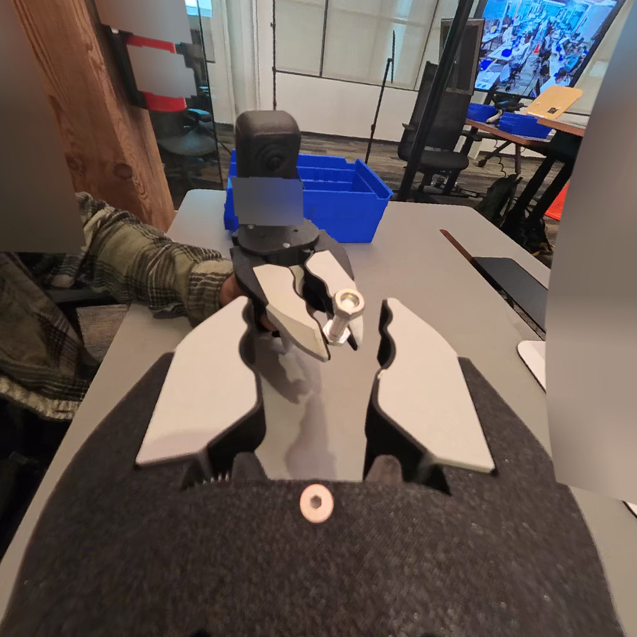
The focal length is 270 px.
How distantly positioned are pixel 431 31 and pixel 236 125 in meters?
5.788

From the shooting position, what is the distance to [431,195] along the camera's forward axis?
2892 mm

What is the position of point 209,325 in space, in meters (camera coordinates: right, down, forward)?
(-0.042, 0.003, 0.103)

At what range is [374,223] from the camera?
1.669 ft

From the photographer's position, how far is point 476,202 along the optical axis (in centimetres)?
309.5

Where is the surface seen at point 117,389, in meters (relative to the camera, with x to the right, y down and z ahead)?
(-0.204, 0.073, 0.272)

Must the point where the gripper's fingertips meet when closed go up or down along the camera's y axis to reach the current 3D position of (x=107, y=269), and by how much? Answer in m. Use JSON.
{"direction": "up", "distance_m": 0.051}

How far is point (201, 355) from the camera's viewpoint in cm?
8.8

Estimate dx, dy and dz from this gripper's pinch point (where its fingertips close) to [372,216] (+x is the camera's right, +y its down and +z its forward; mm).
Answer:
(100, -180, 352)

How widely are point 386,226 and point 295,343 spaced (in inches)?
20.39

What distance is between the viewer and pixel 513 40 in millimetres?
3073

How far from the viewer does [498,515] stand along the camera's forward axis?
52 mm

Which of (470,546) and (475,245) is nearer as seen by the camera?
(470,546)

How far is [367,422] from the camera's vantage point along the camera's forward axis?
0.080m

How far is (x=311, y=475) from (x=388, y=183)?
3.597 meters

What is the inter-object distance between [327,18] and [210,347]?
214.00 inches

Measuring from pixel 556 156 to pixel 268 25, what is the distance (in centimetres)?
390.7

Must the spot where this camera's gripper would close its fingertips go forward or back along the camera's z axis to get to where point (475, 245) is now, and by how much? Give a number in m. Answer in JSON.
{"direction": "forward", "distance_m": 0.457}

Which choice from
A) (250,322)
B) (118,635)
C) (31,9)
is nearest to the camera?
(118,635)

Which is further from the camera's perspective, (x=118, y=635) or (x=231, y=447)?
(x=231, y=447)

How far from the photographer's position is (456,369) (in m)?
0.085

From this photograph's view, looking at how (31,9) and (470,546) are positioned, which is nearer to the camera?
(470,546)

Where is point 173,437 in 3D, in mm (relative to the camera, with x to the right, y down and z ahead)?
(-35, 28, 64)

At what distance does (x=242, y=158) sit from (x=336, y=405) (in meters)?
0.241

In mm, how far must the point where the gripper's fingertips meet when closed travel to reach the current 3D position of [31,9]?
735

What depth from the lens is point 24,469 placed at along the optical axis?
245 mm

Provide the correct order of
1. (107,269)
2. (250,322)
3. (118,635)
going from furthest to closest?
(107,269) > (250,322) > (118,635)
